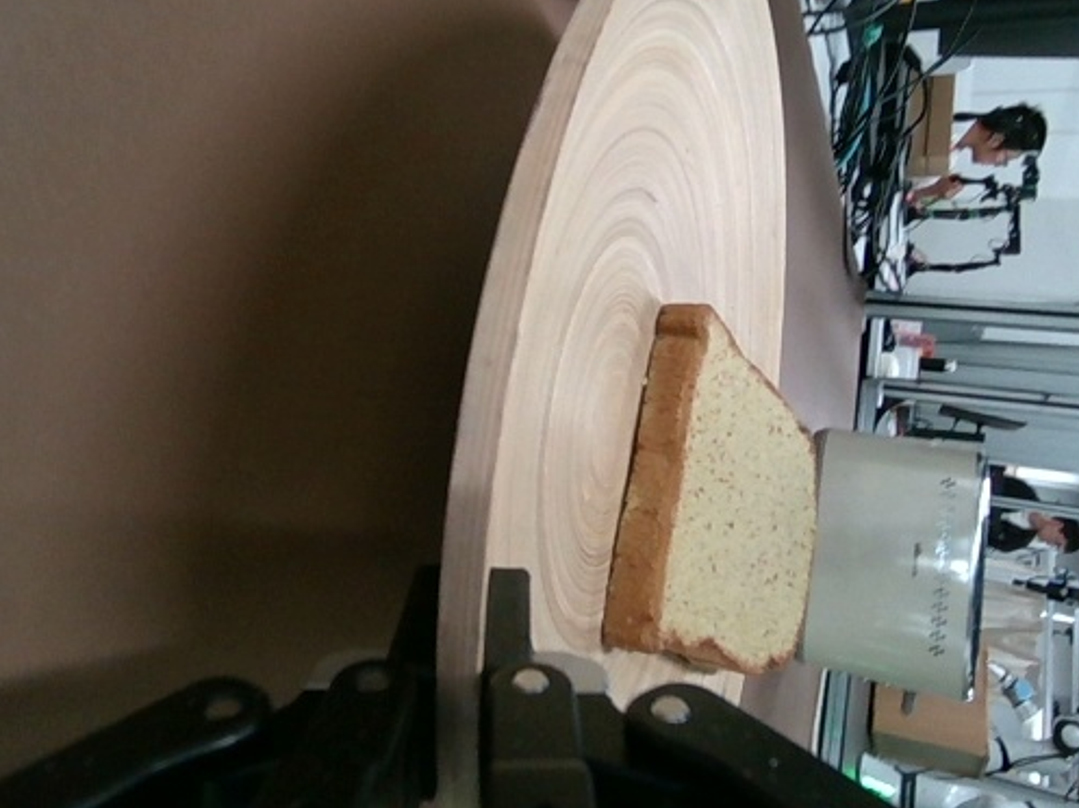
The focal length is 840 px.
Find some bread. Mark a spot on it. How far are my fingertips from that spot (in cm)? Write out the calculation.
Where the fingertips would meet: at (470, 616), depth ≈ 16.4 cm
Bread: at (717, 526), depth ≈ 28.2 cm
Ahead = object depth - fingertip depth = 28.2 - 16.4 = 11.8 cm
Right of the fingertips ≈ 7.5 cm
Down from the fingertips ≈ 1.4 cm
Distance = √(ahead² + right² + down²) = √(11.8² + 7.5² + 1.4²) = 14.1 cm
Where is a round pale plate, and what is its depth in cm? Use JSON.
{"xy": [650, 181], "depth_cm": 23.6}
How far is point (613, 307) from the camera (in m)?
0.234
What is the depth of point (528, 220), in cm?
13.2
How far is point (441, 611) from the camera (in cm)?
12.4
